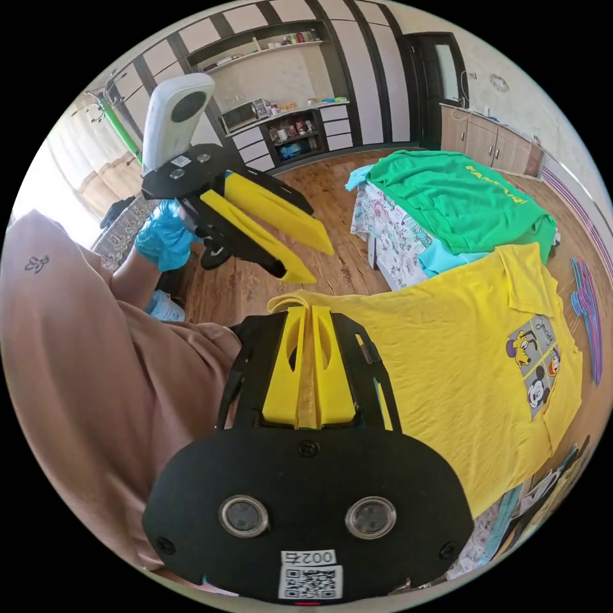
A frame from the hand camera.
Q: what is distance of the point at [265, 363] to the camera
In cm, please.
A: 7.7
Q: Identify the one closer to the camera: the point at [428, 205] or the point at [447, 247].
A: point at [447, 247]
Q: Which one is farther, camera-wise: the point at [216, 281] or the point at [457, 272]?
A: point at [216, 281]
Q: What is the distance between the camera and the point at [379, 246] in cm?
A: 73.3
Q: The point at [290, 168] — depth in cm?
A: 205.3
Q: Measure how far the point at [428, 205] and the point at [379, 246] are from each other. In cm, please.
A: 33.9
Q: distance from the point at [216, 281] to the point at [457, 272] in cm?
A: 148.4
